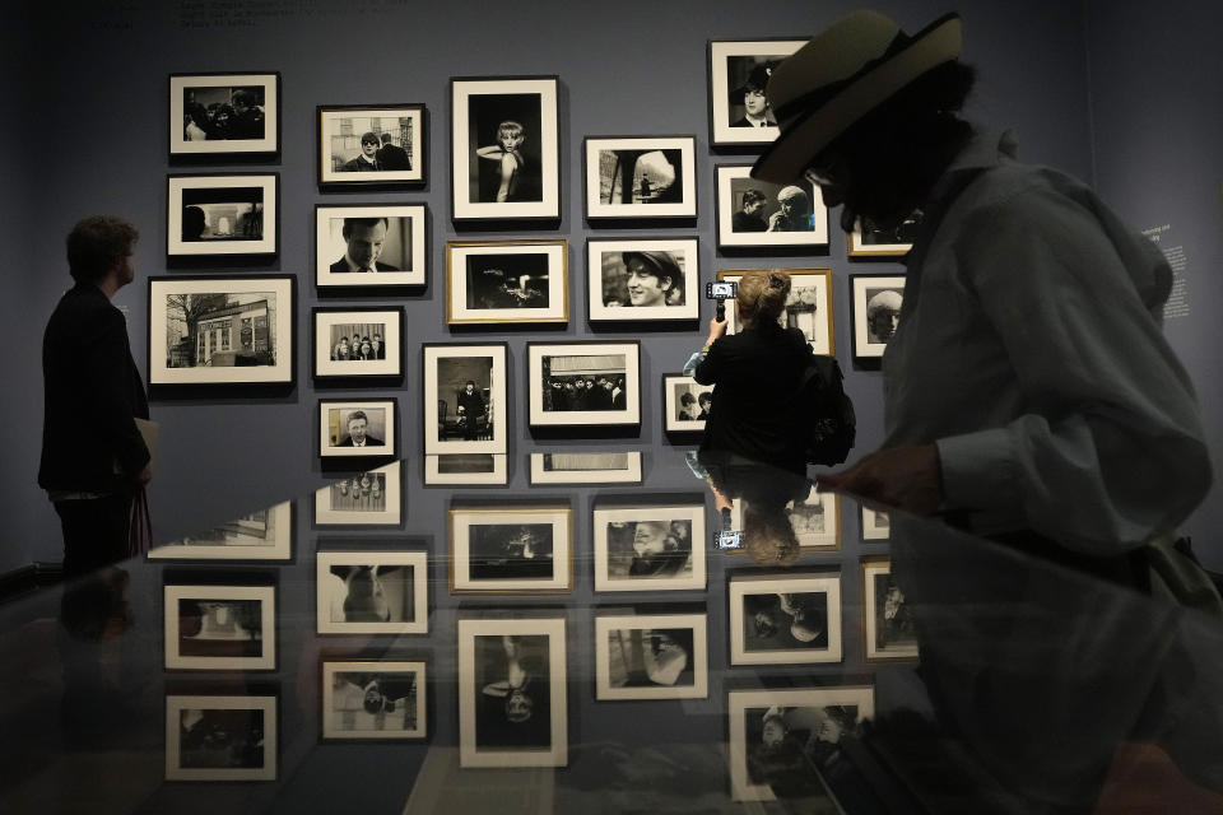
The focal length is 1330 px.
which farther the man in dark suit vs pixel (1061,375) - The man in dark suit.
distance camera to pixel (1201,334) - 683 cm.
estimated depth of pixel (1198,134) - 680 cm.
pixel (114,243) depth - 516 cm.
